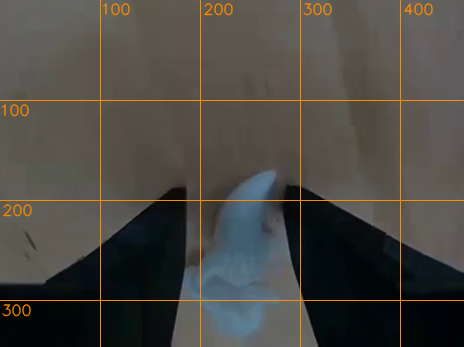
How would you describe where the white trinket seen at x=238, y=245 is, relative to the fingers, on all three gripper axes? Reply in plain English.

1 mm to the left, 9 mm down and 9 mm back, relative to the hand.

